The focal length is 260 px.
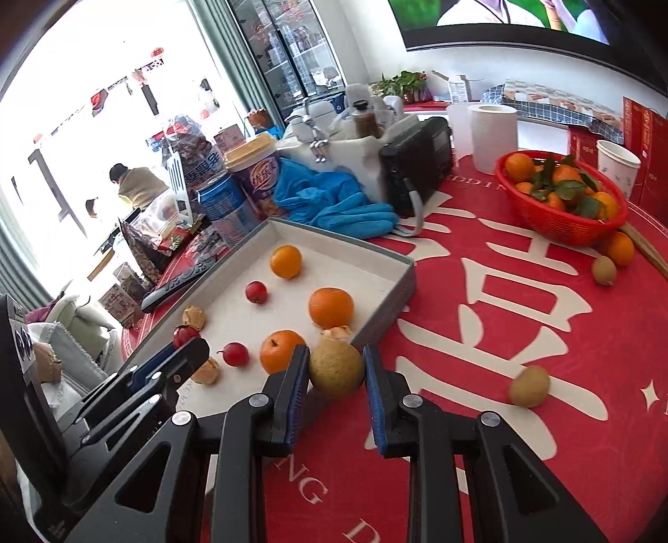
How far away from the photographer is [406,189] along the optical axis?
0.853ft

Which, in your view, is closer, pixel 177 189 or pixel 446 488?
pixel 446 488

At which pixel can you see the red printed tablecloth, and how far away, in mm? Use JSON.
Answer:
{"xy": [522, 318], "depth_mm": 160}

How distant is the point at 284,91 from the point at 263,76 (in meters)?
0.28

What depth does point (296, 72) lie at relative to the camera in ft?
5.25

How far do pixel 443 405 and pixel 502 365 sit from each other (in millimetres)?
50

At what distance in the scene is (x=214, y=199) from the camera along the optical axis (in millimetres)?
303

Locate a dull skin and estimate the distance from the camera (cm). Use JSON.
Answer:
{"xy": [336, 368], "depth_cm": 10.3}

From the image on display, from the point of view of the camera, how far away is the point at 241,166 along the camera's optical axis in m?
0.30

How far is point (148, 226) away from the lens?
0.48 meters

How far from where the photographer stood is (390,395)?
0.08 metres

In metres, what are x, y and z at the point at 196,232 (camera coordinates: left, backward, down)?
(0.299, -0.481, -0.115)

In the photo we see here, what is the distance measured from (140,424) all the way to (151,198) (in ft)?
6.85

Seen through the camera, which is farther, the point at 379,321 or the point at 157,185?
the point at 157,185

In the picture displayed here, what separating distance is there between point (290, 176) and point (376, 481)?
0.36 m

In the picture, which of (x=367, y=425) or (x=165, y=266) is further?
(x=165, y=266)

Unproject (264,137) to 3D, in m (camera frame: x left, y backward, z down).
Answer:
(0.099, -0.299, -0.202)

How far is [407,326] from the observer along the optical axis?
0.19 meters

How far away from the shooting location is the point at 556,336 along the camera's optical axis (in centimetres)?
13.8
